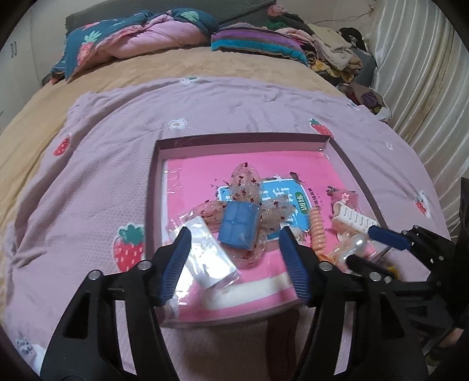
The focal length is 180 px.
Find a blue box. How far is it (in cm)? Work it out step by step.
Location: (240, 224)
Opposite edges: (234, 248), (244, 202)
Size in the image = √((244 - 234)² + (248 - 202)²) = 47 px
True size ≈ 4.5 cm
Depth = focal length × true size / size in the image = 180 × 4.5 / 47 = 17.2 cm
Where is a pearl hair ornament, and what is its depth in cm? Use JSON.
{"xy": [356, 244], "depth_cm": 16.4}
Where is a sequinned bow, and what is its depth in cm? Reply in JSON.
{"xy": [243, 181], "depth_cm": 20.3}
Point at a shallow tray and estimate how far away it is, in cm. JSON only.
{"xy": [155, 175], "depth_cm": 21.5}
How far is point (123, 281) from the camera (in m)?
0.062
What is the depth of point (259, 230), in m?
0.181
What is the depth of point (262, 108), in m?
0.378
